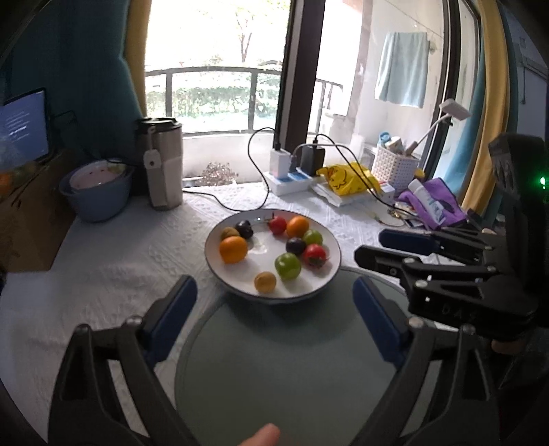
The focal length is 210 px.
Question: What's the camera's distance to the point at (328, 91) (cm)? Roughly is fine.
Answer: 184

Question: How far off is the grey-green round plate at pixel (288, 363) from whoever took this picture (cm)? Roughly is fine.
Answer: 17

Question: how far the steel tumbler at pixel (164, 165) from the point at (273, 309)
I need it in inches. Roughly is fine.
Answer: 11

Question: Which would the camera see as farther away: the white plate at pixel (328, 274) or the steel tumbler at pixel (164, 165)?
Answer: steel tumbler

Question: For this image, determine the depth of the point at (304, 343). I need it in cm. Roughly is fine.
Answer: 19

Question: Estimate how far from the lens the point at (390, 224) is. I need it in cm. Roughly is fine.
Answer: 39

